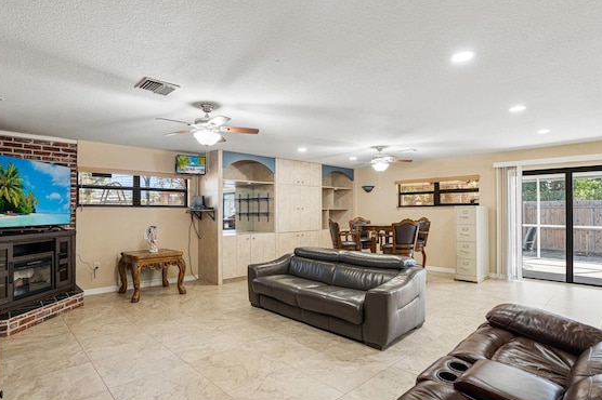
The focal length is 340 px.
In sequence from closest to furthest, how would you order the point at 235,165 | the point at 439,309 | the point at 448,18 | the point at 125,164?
the point at 448,18 < the point at 439,309 < the point at 125,164 < the point at 235,165

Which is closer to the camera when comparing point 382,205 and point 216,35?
point 216,35

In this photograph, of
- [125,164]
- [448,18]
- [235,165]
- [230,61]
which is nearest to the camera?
[448,18]

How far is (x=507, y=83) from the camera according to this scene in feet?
9.86

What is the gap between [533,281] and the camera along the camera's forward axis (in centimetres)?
605

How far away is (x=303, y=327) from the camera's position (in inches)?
149

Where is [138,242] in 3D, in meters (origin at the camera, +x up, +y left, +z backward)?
(-0.75, 2.83, -5.82)

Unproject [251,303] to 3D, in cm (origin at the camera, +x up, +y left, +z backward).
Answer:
(-143, 68, -458)

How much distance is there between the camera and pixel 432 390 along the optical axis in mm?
1568

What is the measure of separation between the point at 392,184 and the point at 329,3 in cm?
658

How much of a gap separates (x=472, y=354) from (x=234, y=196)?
6.43m

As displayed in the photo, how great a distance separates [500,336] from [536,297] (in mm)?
3480

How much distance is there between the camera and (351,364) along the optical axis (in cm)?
286

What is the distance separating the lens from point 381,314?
3.10 metres

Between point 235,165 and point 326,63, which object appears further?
point 235,165

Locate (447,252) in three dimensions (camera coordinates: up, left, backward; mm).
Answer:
(-1128, -3138, -7145)

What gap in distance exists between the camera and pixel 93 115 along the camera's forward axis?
388 centimetres

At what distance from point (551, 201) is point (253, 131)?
5.69 metres

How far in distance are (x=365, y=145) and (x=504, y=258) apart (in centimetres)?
355

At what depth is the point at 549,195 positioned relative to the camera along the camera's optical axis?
20.2ft

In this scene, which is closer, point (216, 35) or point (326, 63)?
point (216, 35)

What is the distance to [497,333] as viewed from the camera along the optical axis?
2301mm

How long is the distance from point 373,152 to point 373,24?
4551mm
